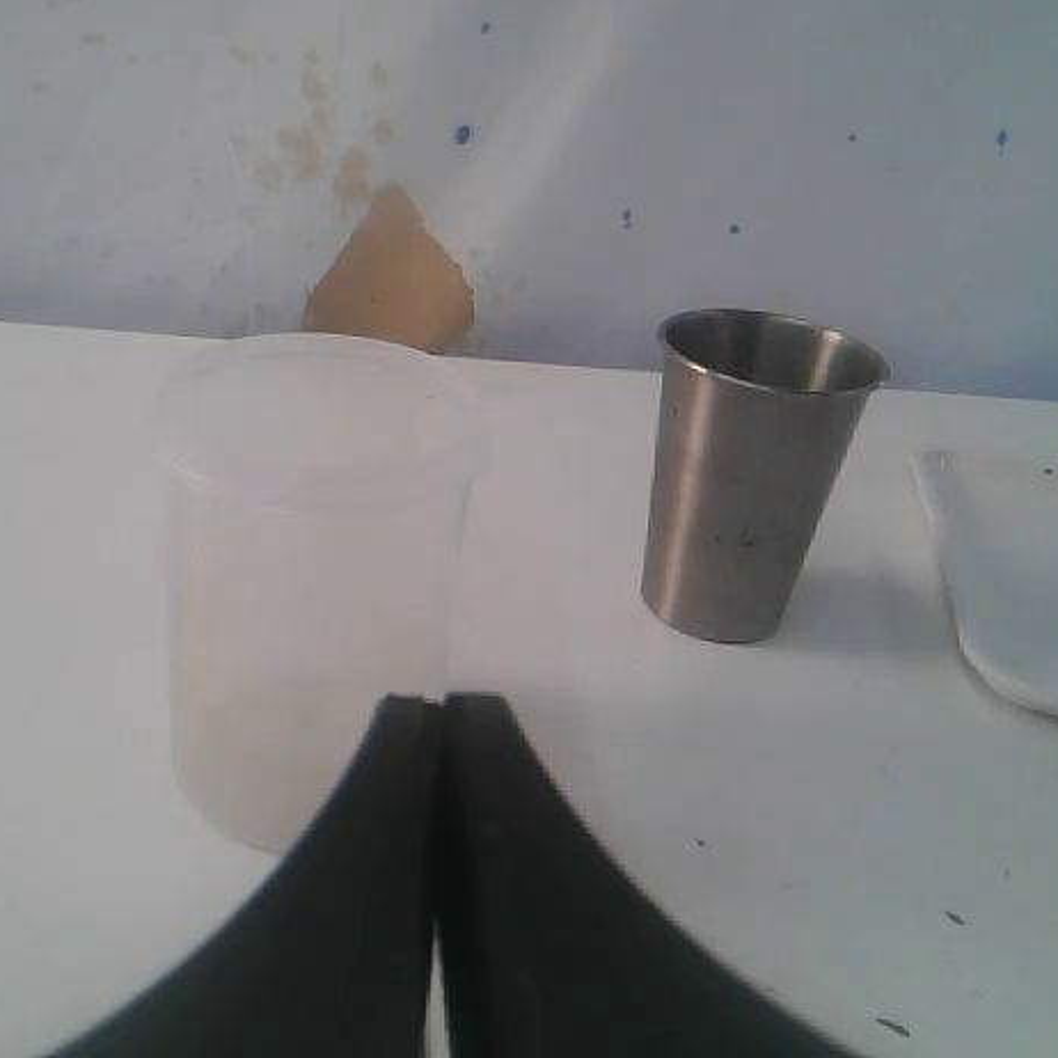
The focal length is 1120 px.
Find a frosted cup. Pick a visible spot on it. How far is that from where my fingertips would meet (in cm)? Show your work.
Where the fingertips would meet: pixel (437, 759), depth ≈ 12.0 cm
Frosted cup: pixel (314, 580), depth ≈ 29.2 cm
Ahead = object depth - fingertip depth = 29.2 - 12.0 = 17.2 cm
Right of the fingertips ≈ -3.0 cm
Down from the fingertips ≈ 0.0 cm
Straight-line distance = √(ahead² + right² + down²) = √(17.2² + (-3.0)² + 0.0²) = 17.5 cm
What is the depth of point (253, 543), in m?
0.29
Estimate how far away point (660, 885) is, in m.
0.35
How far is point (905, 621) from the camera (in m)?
0.50
